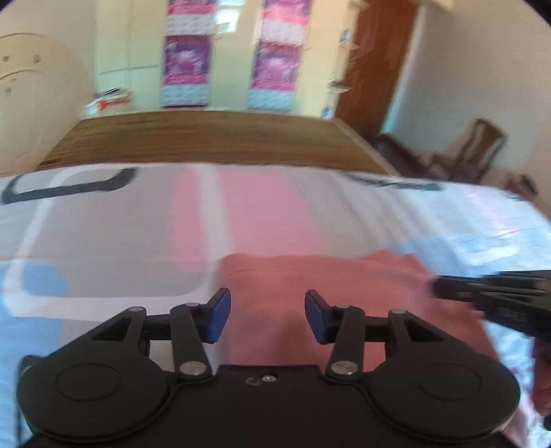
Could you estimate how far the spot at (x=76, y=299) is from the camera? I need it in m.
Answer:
about 0.173 m
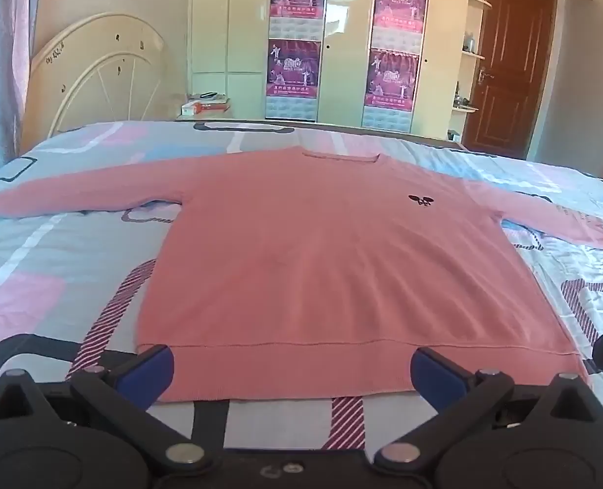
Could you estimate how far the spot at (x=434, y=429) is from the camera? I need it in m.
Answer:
about 0.064 m
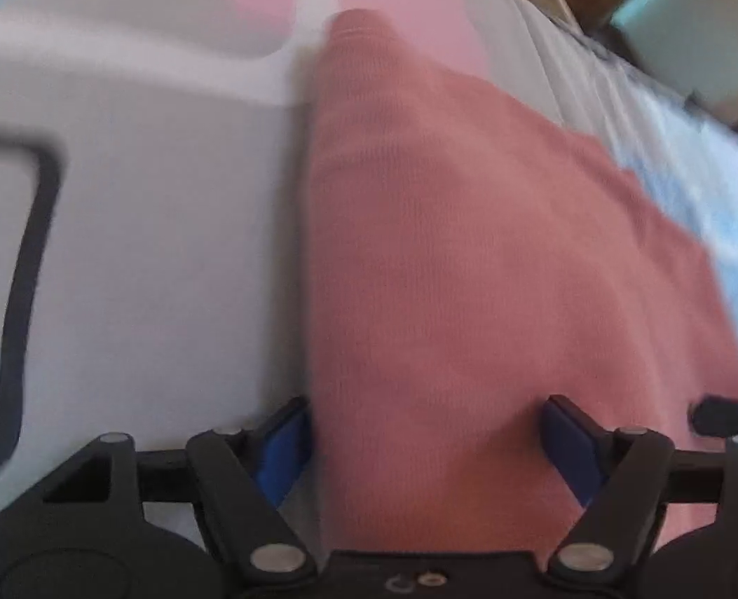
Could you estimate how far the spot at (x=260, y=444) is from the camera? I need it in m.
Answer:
about 0.111 m
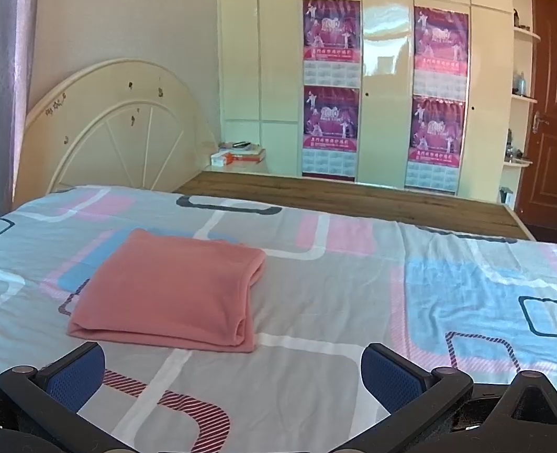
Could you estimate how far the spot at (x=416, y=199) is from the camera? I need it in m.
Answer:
about 2.147 m
